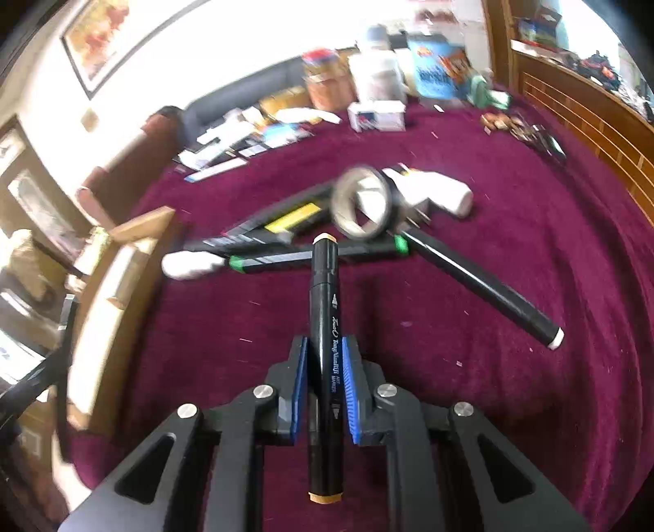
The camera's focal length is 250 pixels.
From where this photo was taken, how far away is the lone black marker @ x=482, y=282, in m?
0.14 metres.
How far into the scene is the spot at x=219, y=204, counting from the camera, in m?
0.32 metres.
Quick one: the tape roll @ x=362, y=203 or the spot at x=200, y=163, which is farther out from the camera?
The spot at x=200, y=163.
